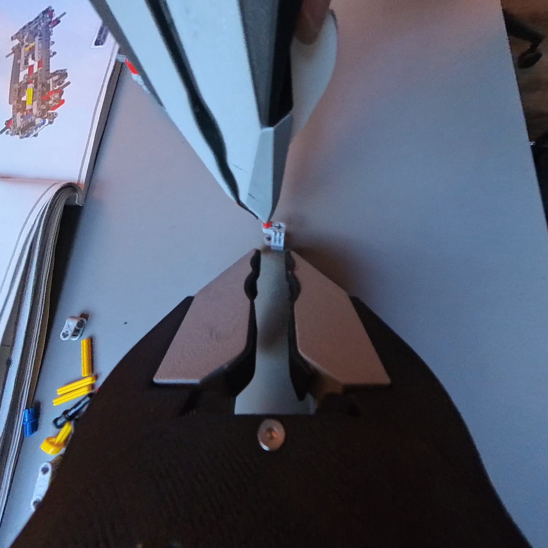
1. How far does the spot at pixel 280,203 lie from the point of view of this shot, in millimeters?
164
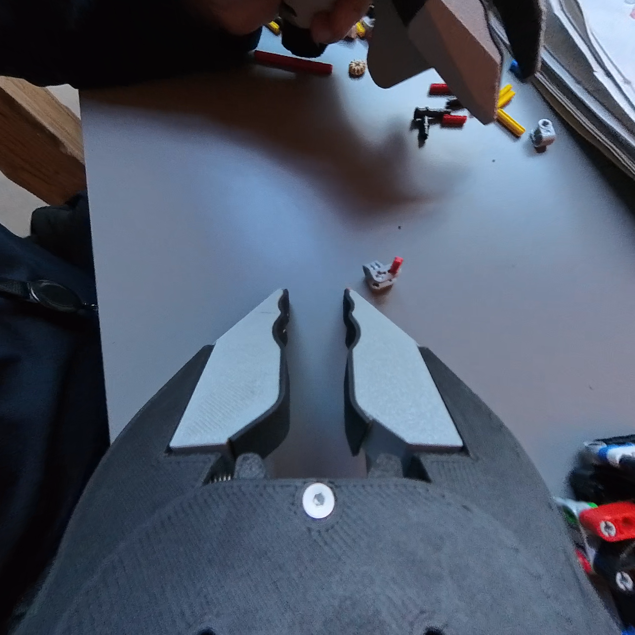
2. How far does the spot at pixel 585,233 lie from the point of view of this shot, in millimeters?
156
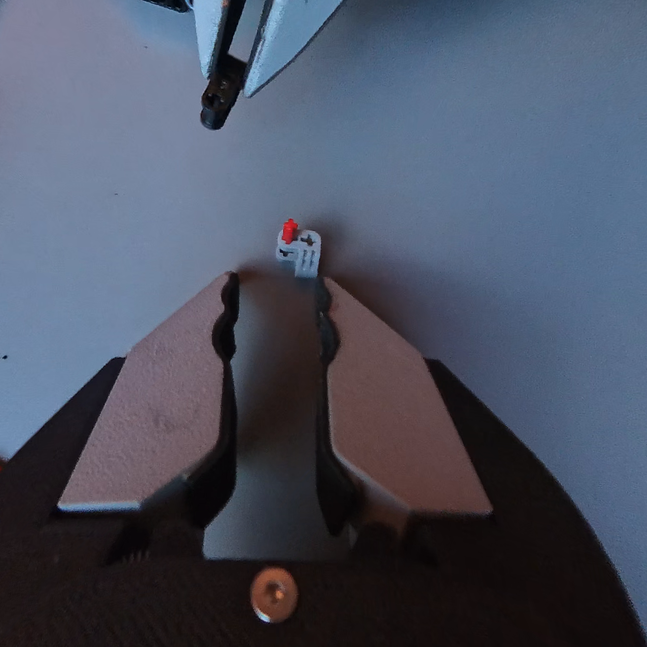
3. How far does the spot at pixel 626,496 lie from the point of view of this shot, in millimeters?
161
